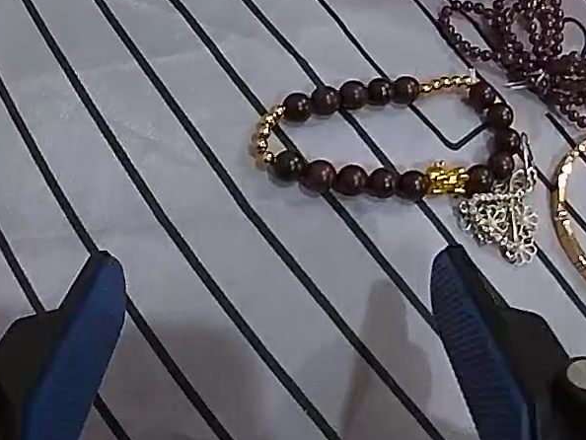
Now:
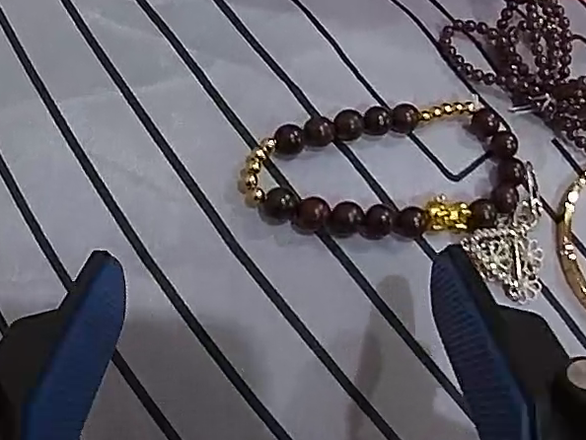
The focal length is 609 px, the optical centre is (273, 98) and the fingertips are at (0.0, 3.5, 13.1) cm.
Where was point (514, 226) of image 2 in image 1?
[510, 191]
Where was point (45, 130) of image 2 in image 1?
[66, 99]
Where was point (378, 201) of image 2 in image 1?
[381, 165]
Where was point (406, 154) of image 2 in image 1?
[408, 123]
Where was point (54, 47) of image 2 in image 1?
[74, 22]
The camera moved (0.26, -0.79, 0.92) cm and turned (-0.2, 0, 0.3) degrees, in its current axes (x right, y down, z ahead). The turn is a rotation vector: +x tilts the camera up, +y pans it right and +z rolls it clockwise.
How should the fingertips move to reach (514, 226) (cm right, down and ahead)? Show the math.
In image 1: (510, 191)
Lens distortion: large, but it mostly cancels out here
Corrected for the turn = (510, 191) rotated by (0.2, 0, -0.3) degrees = (510, 188)
Shift in y = 188 − 226 = -38 px
Pixels from centre = 188 − 98 = 90 px
Depth = (focal length × move down − pixels from centre × move ahead) ÷ shift = (609 × (-0.79) − 90 × 0.92) ÷ (-38) = (-481.11 − 82.8) ÷ (-38) = -563.91 ÷ (-38) = 14.8 cm
Right of the camera ≈ 6.3 cm
Down from the camera ≈ 3.3 cm
Offset = (right, down, depth) − fingertips = (6.3, 3.3, 14.8) − (0.0, 3.5, 13.1) = (6.3, -0.2, 1.7) cm
Is that point where the fingertips would close? no
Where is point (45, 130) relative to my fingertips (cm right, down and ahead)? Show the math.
In image 1: (66, 99)
Lens distortion: small
Corrected for the turn = (66, 99) rotated by (0.2, 0, -0.3) degrees = (66, 98)
Shift in y = 98 − 130 = -32 px
Pixels from centre = 98 − 98 = 0 px
Depth = (focal length × move down − pixels from centre × move ahead) ÷ shift = (609 × (-0.79) − 0 × 0.92) ÷ (-32) = (-481.11 − 0) ÷ (-32) = -481.11 ÷ (-32) = 15.0 cm
Right of the camera ≈ -5.9 cm
Down from the camera ≈ 0.8 cm
Offset = (right, down, depth) − fingertips = (-5.9, 0.8, 15.0) − (0.0, 3.5, 13.1) = (-5.9, -2.7, 1.9) cm
Is that point where the fingertips would close? no
